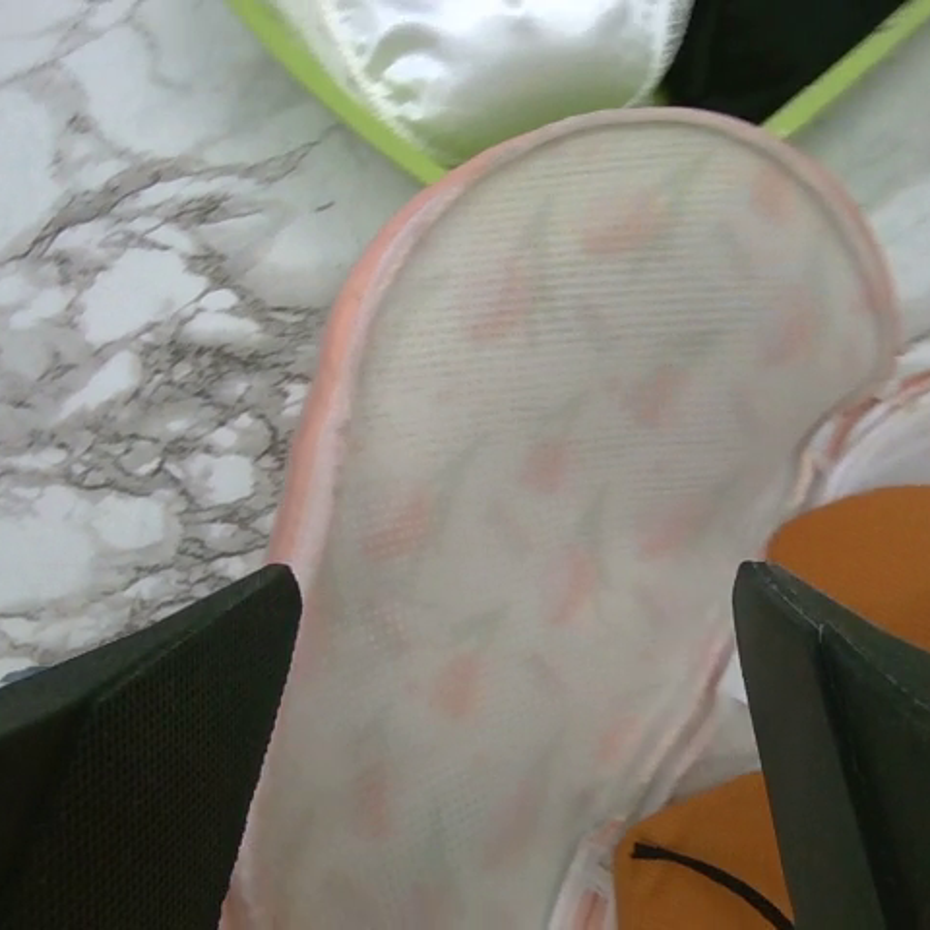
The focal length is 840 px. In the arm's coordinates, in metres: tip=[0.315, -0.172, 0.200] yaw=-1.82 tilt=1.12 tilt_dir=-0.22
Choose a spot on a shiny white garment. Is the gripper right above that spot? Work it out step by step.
Shiny white garment: pixel (465, 68)
Spot straight below the gripper: (551, 632)
Offset right in the picture ≈ -0.029 m
Offset up in the picture ≈ 0.199 m
Picture right, in the arm's axes = (cos(yaw), sin(yaw)) = (cos(-1.82), sin(-1.82)) = (-0.247, -0.969)
Picture up, in the arm's axes = (-sin(yaw), cos(yaw)) = (0.969, -0.247)
Move = offset right × picture right + offset up × picture up = -0.029 × (-0.247, -0.969) + 0.199 × (0.969, -0.247) = (0.200, -0.021) m
New position = tip + move = (0.315, -0.172) + (0.200, -0.021) = (0.515, -0.193) m
Distance to move = √(0.200² + (-0.021)²) = 0.201 m
Lined up (within 0.02 m)? 0.201 ≥ 0.02, so no
